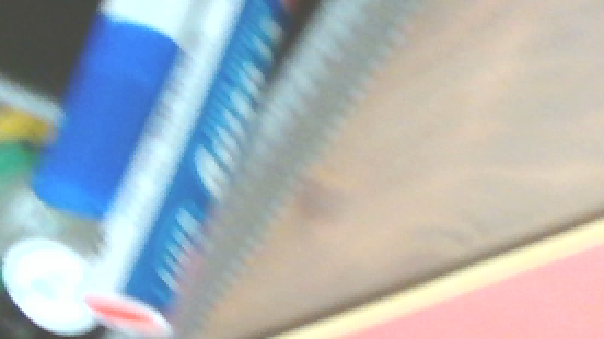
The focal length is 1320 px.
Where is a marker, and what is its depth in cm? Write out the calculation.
Location: (195, 136)
Edge pixels: (190, 46), (267, 77)
Apparent span = sqrt((267 - 190)^2 + (77 - 46)^2) = 83 px
Actual span: about 1.4 cm
Depth = focal length * actual span / apparent span = 1320 * 1.4 / 83 = 22.3 cm
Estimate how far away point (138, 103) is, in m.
0.229
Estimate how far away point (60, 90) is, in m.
0.237
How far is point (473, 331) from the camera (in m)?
0.324
